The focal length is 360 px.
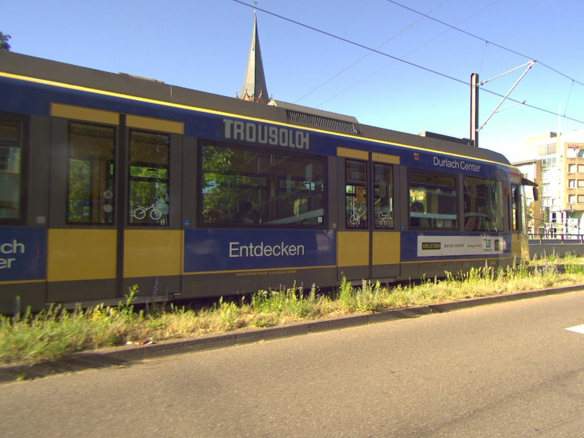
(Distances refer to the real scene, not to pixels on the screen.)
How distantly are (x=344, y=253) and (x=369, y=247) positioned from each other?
1.88 ft

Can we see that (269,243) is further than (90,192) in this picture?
Yes

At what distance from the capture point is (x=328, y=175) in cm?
935

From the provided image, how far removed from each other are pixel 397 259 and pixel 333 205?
1.83m

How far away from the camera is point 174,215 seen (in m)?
5.14

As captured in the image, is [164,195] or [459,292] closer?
[164,195]

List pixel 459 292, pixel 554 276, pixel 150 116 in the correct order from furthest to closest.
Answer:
pixel 554 276 > pixel 459 292 > pixel 150 116

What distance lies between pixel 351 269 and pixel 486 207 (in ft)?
14.9

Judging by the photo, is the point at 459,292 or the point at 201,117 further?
the point at 459,292

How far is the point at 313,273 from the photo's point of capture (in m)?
6.23

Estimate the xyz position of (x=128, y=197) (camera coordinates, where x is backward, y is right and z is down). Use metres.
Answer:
(-4.94, -2.17, -0.27)

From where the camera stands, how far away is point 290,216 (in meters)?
6.05

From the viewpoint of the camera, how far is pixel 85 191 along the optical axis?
15.7ft

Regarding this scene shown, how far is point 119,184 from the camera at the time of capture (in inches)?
190

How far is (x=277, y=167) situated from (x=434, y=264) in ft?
13.5

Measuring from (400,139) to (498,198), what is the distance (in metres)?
3.51

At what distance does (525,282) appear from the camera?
7745 mm

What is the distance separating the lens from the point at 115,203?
15.9 feet

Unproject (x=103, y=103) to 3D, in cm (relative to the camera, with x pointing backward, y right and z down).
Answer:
(-484, -243, -144)

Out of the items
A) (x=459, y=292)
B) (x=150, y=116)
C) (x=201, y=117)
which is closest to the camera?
(x=150, y=116)

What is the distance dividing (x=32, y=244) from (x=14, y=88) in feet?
5.80

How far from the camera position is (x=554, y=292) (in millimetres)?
7421

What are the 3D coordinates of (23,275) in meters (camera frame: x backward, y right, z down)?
(-4.39, -3.11, 0.64)
